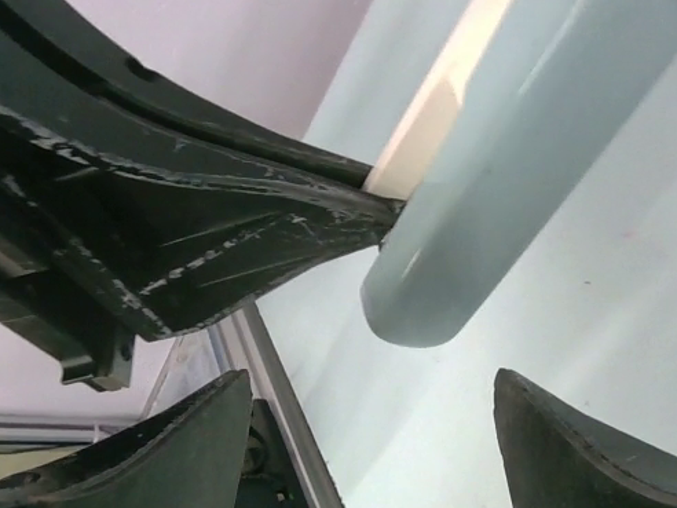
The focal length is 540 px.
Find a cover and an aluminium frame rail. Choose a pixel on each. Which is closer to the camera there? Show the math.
Cover: pixel (520, 152), depth ≈ 11.1 cm
Aluminium frame rail: pixel (286, 413), depth ≈ 43.2 cm
Depths: 11.1 < 43.2
Closer: cover
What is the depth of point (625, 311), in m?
0.234
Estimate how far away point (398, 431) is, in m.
0.333
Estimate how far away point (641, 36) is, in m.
0.097
